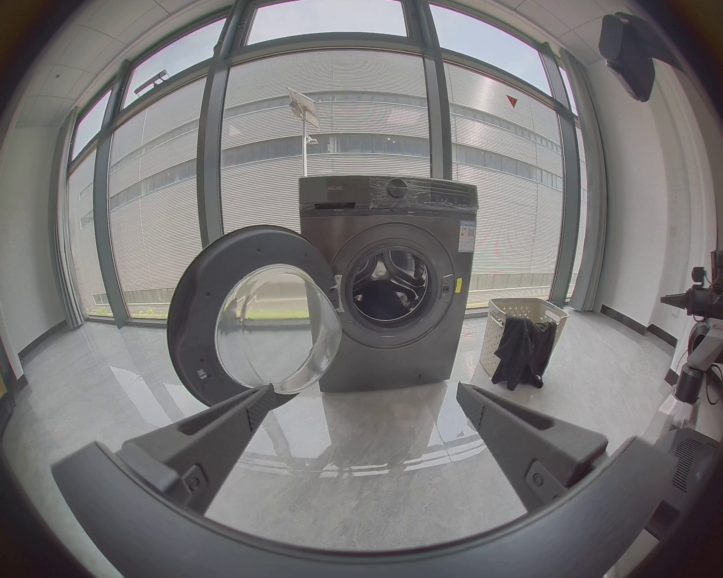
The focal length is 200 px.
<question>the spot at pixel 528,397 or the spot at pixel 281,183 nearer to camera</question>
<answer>The spot at pixel 528,397.</answer>
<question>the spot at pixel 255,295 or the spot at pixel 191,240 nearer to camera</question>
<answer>The spot at pixel 255,295.</answer>
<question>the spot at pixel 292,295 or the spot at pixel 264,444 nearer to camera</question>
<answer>The spot at pixel 292,295.</answer>
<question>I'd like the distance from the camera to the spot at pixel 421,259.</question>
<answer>626 millimeters.</answer>
